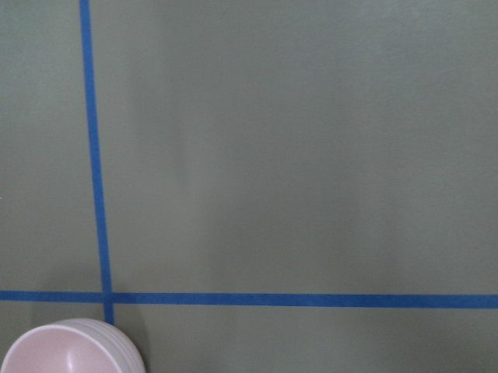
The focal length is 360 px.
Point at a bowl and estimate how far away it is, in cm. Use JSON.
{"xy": [73, 345], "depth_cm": 31.2}
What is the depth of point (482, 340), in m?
0.251
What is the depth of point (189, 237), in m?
0.299
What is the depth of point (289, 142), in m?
0.276
